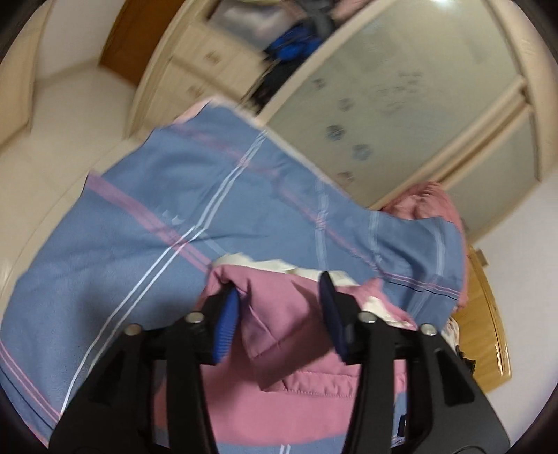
How far is the spot at pixel (x=306, y=111) from me, looking through this camera? Reply in plain English.
Answer: Around 83.6 cm.
Find out if the pink jacket seen at (x=296, y=349) is farther than 20 cm from the camera
Answer: no
How much distance separates the camera from the spot at pixel (x=251, y=135)? Reply in plain English.
Answer: 69.2 cm.
Please report how much more distance separates the camera from the spot at pixel (x=385, y=203) than from the spot at pixel (x=166, y=121). Reply in plain English.
Answer: It's 16.4 cm farther away.
whether the spot at pixel (x=365, y=58) is farther from the viewer than the spot at pixel (x=378, y=326)
Answer: yes
Is the gap between the camera and the spot at pixel (x=209, y=328) smaller than 4 cm?
Answer: no
